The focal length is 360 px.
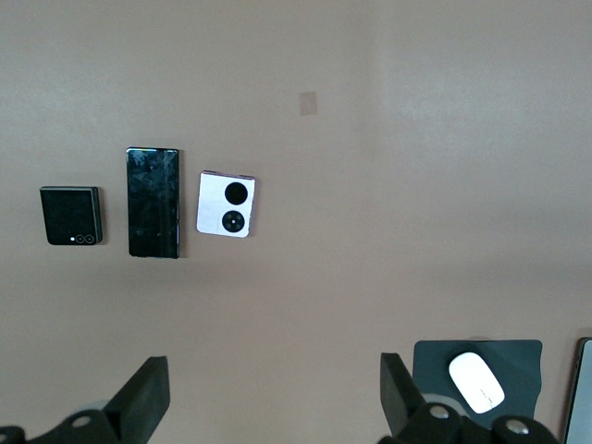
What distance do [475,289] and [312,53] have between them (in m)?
0.421

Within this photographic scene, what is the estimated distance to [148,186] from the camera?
49.9 centimetres

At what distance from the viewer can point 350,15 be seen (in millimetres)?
465

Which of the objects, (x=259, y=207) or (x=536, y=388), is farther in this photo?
(x=536, y=388)

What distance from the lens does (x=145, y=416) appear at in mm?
128

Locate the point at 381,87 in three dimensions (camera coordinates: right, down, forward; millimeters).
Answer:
(112, -188, 485)

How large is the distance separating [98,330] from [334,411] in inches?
15.70

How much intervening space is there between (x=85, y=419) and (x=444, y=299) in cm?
53.2

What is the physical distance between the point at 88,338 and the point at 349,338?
1.340 ft

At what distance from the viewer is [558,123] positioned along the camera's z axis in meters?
0.496

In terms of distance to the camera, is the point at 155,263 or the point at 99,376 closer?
the point at 155,263

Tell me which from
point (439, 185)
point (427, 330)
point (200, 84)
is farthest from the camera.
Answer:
point (427, 330)

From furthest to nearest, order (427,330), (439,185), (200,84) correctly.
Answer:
(427,330) → (439,185) → (200,84)

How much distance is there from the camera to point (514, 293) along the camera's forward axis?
0.548 metres

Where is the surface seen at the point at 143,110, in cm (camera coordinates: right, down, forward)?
(-21.3, -15.8, 48.9)

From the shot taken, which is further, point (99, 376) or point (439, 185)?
point (99, 376)

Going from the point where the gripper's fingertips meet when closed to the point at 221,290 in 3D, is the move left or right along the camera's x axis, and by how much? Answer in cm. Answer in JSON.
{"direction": "left", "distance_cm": 10.7}

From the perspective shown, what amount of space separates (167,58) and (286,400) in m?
0.541

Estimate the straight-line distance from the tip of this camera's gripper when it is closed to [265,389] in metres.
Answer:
0.464

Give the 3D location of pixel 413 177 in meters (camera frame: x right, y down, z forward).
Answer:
(0.164, -0.070, 0.511)

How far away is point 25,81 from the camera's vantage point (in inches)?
18.80

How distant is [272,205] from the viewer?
0.518 metres

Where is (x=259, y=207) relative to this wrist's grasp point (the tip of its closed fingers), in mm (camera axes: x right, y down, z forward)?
(-47, -89, 355)

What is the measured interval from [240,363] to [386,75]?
48.0 cm

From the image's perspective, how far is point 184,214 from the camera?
0.521 m

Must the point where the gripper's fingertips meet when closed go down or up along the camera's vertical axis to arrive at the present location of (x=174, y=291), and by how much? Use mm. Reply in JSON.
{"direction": "down", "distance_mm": 38}

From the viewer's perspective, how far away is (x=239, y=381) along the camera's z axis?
0.575 metres
